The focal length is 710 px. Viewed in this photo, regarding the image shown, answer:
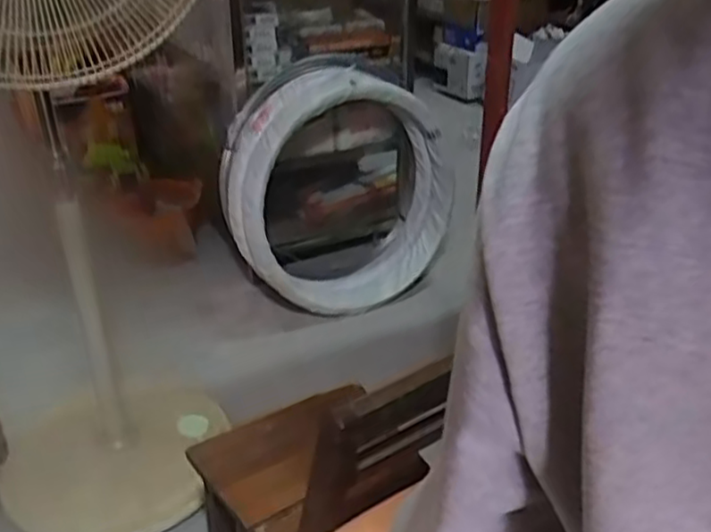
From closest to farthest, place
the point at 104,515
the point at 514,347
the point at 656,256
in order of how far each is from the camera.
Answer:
the point at 656,256
the point at 514,347
the point at 104,515

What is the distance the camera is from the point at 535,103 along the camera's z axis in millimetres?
252

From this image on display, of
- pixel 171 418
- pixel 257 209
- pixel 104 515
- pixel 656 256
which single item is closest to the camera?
pixel 656 256

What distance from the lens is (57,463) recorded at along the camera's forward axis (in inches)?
49.65

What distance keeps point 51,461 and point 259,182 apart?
721mm

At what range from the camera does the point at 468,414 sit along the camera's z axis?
0.890ft

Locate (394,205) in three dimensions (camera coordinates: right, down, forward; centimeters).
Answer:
(11.2, -17.3, 202.8)

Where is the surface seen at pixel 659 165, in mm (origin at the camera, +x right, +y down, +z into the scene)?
(91, -30, 210)

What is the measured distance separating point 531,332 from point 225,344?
5.050ft

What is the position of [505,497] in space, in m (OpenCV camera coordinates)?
(0.060, 0.093, 0.282)

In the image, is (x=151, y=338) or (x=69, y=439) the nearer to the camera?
(x=69, y=439)

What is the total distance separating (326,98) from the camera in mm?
1553

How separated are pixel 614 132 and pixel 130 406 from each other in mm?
1310

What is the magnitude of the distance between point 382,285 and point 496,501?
63.64 inches

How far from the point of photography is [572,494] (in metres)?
0.257

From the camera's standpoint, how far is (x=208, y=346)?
5.498 ft

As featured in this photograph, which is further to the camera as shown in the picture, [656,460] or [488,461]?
[488,461]

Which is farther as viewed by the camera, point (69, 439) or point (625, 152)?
point (69, 439)

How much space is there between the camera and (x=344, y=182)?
2.108m

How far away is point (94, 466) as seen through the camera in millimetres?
1264

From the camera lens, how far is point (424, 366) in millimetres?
676

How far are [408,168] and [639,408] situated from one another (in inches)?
70.65

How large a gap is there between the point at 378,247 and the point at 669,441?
6.015ft
